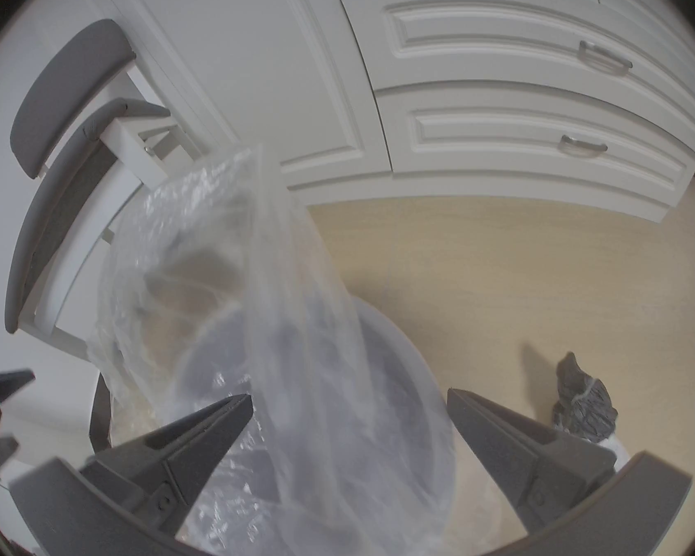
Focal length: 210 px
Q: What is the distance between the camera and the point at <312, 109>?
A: About 13.9 inches
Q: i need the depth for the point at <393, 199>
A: About 20.5 inches
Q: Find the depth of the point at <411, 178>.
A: About 18.1 inches
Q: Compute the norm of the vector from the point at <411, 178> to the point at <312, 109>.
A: About 10.2 inches
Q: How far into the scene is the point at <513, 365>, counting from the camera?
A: About 10.2 inches
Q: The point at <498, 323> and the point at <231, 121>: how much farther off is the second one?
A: About 3.5 inches
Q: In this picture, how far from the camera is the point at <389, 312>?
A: About 14.8 inches
